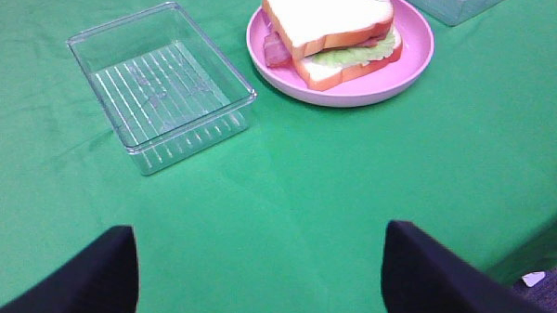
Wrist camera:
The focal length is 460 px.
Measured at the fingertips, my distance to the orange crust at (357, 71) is 41cm.
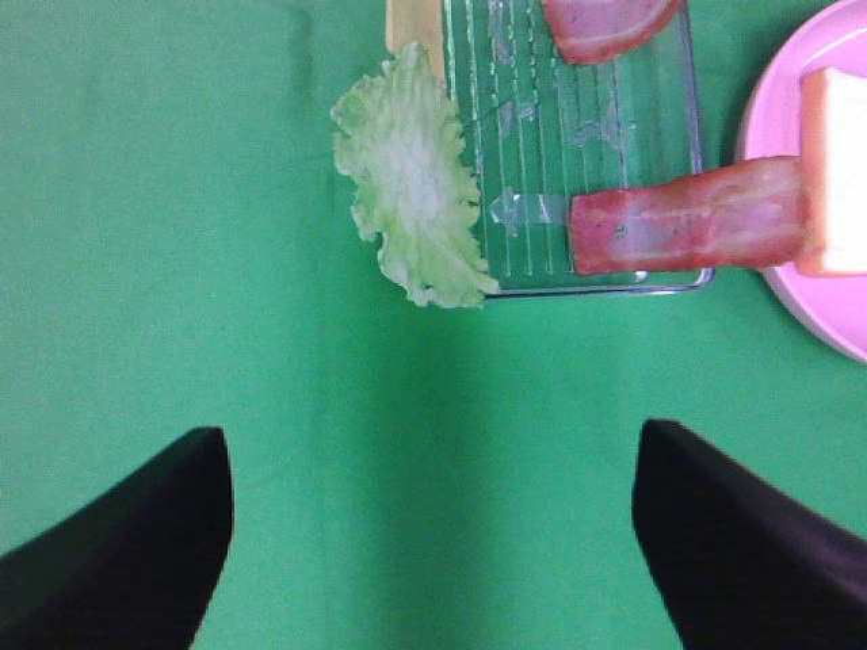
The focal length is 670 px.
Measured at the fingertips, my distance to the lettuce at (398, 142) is 18cm.
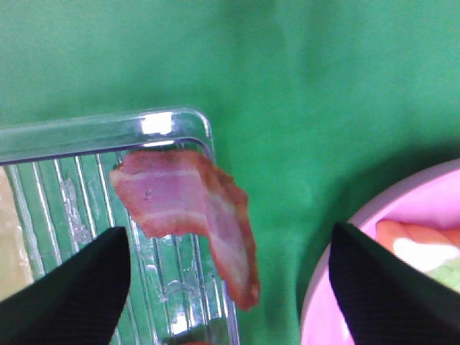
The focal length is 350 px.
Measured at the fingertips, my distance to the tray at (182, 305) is 11cm.
